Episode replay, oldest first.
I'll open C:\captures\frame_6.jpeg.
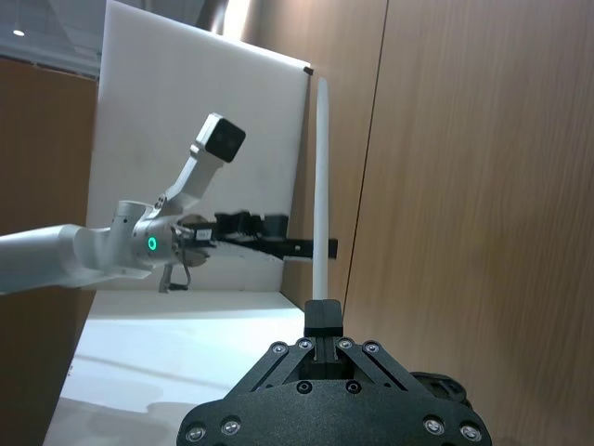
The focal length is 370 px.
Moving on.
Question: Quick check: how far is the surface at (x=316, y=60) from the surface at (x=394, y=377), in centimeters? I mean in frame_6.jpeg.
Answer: about 104.3 centimetres

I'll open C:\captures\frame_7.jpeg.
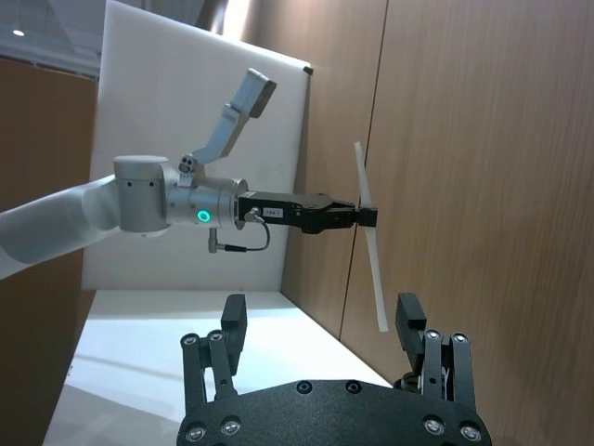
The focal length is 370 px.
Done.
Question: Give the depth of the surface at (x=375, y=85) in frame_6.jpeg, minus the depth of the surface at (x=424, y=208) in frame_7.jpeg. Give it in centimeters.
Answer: 15.7 centimetres

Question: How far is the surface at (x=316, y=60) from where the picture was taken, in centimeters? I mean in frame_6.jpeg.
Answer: about 103.7 centimetres

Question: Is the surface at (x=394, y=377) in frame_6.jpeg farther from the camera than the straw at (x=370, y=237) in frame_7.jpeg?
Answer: no

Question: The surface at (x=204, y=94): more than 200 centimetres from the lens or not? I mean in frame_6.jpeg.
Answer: no

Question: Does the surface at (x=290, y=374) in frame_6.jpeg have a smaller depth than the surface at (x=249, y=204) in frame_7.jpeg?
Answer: yes

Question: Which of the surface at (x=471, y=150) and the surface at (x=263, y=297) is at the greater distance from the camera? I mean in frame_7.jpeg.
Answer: the surface at (x=263, y=297)

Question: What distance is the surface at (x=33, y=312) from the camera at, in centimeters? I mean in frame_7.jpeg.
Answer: about 88.2 centimetres

